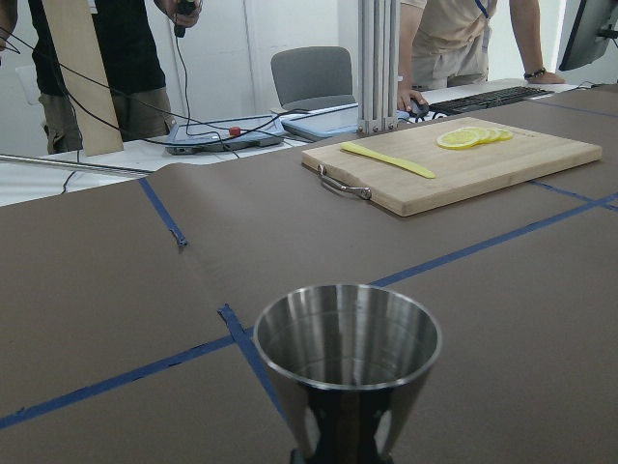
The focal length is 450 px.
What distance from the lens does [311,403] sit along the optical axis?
158mm

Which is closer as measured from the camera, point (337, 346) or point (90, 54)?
point (337, 346)

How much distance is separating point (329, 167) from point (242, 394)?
0.372m

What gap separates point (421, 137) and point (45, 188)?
76.3 centimetres

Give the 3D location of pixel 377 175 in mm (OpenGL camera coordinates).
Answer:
(81, 71, -538)

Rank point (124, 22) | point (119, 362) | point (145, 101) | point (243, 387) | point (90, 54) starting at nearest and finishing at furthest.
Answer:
point (243, 387) < point (119, 362) < point (90, 54) < point (124, 22) < point (145, 101)

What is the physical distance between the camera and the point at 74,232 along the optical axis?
484mm

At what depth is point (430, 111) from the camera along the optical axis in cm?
136.8

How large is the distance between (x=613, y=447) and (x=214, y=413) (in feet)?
0.682

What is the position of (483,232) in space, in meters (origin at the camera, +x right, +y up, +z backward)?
(0.167, 0.002, -0.431)

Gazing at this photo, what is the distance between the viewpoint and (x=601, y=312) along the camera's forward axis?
1.032ft

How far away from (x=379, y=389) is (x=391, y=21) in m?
0.664

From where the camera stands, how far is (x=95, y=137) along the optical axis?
1119 millimetres

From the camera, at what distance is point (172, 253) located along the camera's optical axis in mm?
429

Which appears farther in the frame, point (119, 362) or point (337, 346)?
point (119, 362)

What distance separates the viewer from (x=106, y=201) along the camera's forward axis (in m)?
0.561

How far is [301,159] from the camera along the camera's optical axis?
65.1cm

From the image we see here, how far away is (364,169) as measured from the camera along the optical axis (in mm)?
559

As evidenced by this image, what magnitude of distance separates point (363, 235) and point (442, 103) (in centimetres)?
109.1

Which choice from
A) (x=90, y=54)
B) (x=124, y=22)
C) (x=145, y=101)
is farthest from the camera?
(x=145, y=101)

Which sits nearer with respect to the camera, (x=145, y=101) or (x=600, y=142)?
(x=600, y=142)

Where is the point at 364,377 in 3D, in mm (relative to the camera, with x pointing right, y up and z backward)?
(25, -65, -206)

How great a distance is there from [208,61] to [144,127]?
111.3 cm
